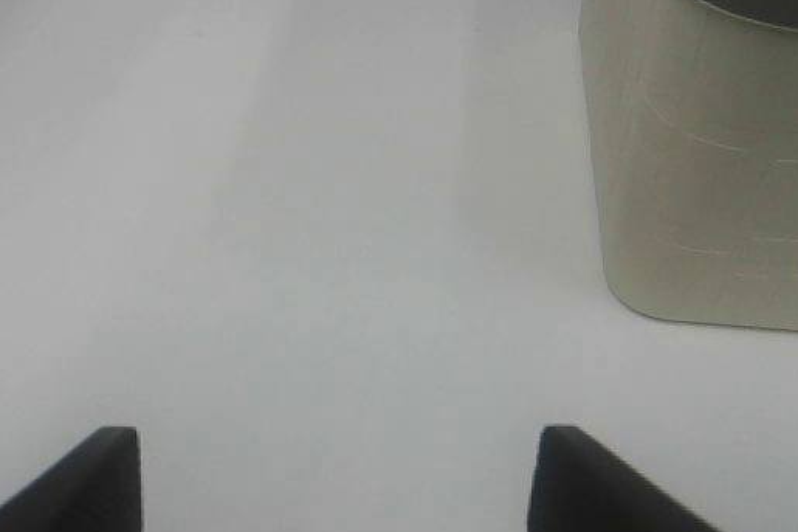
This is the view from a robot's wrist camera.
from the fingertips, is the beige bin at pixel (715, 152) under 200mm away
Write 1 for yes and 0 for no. 0
